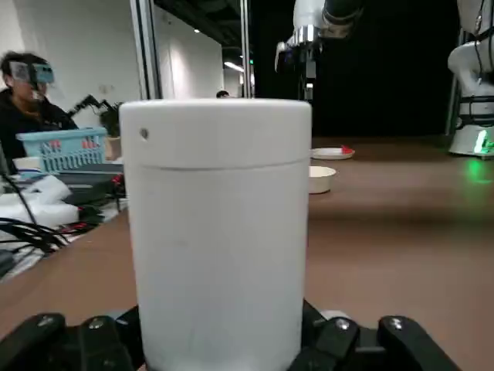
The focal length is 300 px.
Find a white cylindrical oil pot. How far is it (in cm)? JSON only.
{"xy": [220, 232], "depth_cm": 7.5}
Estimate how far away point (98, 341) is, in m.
0.089
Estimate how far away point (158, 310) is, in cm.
8.4
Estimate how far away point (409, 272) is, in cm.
38.6
